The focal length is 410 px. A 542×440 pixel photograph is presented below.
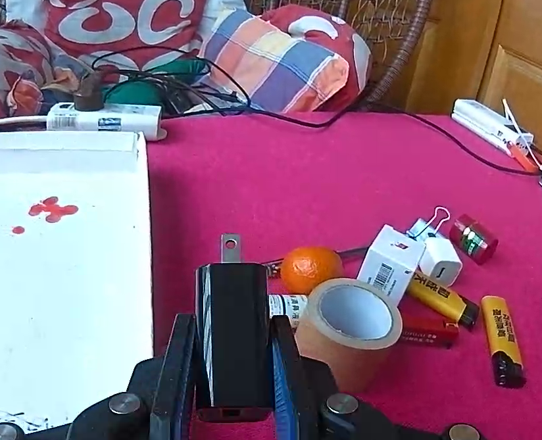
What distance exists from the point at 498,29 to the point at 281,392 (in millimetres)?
802

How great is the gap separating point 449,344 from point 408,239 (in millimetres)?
78

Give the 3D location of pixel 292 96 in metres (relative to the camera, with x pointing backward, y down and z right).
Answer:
(-0.567, -0.178, 0.033)

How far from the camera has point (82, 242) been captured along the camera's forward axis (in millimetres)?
269

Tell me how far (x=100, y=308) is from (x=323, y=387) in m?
0.178

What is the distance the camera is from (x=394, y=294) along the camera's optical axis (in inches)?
9.76

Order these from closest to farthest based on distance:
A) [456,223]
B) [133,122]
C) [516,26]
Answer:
[456,223] < [133,122] < [516,26]

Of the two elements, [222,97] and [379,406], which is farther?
[222,97]

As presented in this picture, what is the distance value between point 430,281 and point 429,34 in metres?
0.665

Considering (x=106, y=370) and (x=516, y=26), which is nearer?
(x=106, y=370)

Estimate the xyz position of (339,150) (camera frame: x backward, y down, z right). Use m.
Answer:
(-0.474, -0.082, 0.082)

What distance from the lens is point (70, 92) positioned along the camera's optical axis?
22.04 inches

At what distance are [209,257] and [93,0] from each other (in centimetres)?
72.0

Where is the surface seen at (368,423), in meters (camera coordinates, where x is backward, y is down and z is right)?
(-0.073, 0.041, 0.021)

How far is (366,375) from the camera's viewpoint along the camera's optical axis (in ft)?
0.646

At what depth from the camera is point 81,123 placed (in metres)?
0.383

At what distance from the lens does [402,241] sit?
0.834 ft

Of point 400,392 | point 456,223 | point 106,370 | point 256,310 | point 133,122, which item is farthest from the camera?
point 133,122

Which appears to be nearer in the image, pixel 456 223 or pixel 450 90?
pixel 456 223

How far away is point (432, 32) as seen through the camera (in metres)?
0.732

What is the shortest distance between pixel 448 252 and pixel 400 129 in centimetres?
32.9

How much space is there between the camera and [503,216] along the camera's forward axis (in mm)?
418

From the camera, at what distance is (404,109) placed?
2.766 ft
